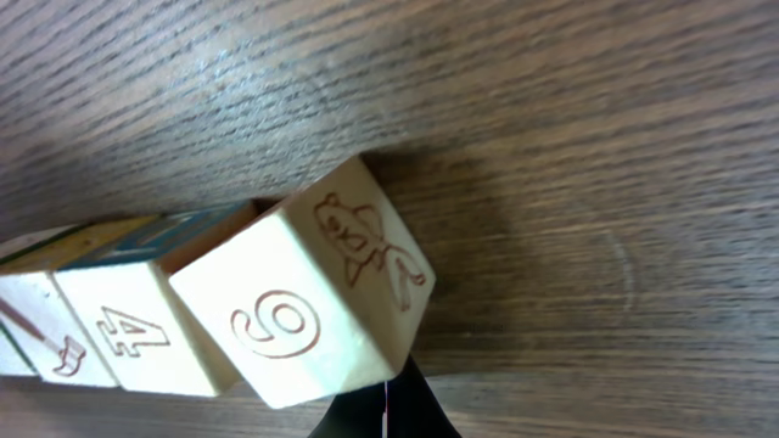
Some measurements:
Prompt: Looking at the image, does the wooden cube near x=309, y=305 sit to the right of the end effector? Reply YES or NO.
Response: NO

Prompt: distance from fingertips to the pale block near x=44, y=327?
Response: 2.9 inches

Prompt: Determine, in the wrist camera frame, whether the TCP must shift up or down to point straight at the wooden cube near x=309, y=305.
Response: up

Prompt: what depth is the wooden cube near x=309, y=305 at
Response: 2.3 inches

